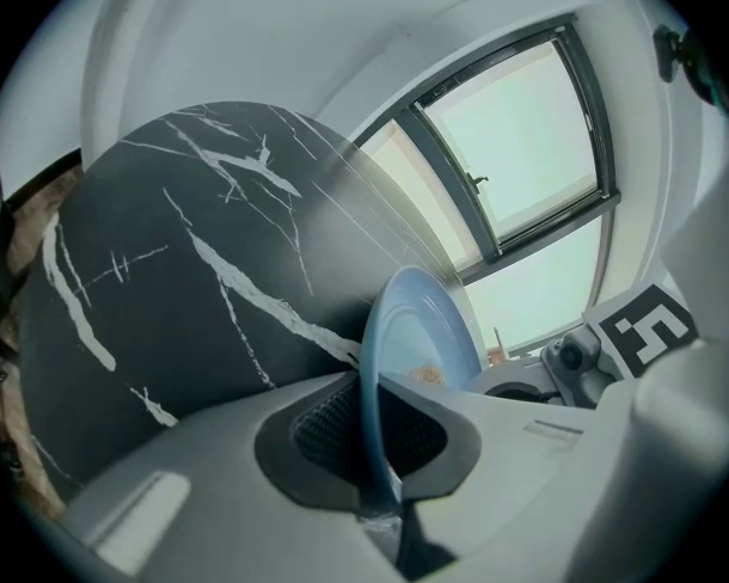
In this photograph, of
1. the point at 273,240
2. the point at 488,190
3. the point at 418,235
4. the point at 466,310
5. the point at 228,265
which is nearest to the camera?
the point at 228,265

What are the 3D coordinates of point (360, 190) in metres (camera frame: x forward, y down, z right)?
(0.258, -0.157, -0.006)

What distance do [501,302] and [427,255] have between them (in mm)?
1151

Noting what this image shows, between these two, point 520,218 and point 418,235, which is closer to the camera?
point 418,235

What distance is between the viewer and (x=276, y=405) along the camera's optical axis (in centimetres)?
6.7

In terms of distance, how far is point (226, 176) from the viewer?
9.4cm

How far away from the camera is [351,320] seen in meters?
0.13

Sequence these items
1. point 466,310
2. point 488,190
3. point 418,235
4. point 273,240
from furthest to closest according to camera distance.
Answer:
point 488,190, point 466,310, point 418,235, point 273,240

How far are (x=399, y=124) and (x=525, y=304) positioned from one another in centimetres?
146.1

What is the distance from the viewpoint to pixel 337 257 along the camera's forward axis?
0.15 meters

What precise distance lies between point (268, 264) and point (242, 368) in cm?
5.9

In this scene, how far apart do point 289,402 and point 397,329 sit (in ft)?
0.34

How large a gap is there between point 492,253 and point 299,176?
1.08 meters

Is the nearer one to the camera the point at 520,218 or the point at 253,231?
the point at 253,231

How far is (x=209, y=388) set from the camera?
0.05 metres

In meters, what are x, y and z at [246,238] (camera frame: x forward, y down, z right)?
(0.093, -0.031, -0.070)

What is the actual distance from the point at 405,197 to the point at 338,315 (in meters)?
0.50

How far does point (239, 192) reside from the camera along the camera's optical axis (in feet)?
0.32

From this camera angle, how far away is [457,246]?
93.9cm

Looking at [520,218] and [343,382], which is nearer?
[343,382]

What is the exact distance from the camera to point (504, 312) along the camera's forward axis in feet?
3.99

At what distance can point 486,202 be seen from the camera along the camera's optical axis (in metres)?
0.75

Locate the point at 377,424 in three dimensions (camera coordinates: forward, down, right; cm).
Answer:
(9.3, 7.9, 0.8)
